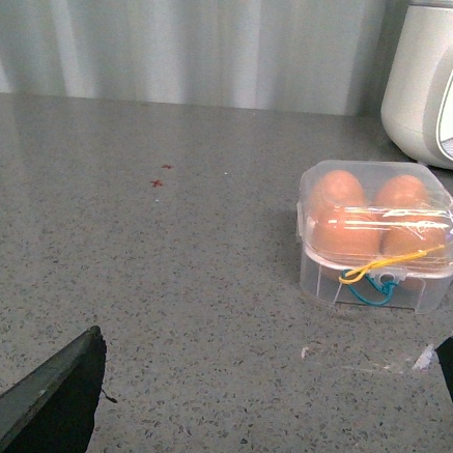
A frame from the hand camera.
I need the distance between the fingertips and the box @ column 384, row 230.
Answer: around 16.7 centimeters
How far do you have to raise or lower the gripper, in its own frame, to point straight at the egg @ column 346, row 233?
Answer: 4.2 centimeters down
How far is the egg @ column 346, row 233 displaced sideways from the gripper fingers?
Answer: 5.8 centimeters to the right
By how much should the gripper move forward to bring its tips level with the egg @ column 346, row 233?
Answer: around 14.1 centimeters
